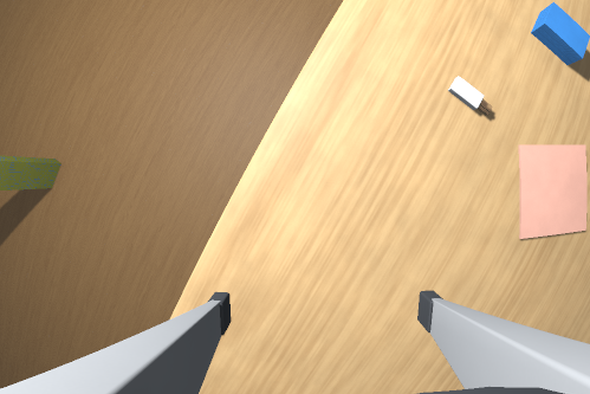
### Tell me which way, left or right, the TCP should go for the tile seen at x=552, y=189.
Easy: right.

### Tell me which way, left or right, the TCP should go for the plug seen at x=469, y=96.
Easy: right.

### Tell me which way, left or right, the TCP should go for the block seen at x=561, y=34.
Easy: right.

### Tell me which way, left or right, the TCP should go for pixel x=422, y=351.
Easy: right.

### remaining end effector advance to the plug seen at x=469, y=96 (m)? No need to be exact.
The plug seen at x=469, y=96: 0.20 m.

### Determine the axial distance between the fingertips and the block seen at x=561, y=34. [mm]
173 mm in the pointing direction.

